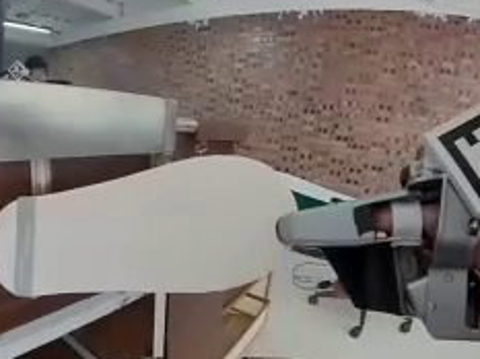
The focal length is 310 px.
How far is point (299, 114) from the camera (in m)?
3.25
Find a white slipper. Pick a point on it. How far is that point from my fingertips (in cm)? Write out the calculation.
Where the fingertips would meet: at (226, 352), depth ≈ 11.0 cm
White slipper: at (190, 225), depth ≈ 25.2 cm
Forward = object depth − fingertip depth = 25.2 − 11.0 = 14.2 cm
Right of the fingertips ≈ -2.0 cm
Down from the fingertips ≈ -4.0 cm
Distance = √(forward² + right² + down²) = √(14.2² + (-2.0)² + (-4.0)²) = 14.9 cm
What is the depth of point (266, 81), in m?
3.38
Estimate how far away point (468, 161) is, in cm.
16.5
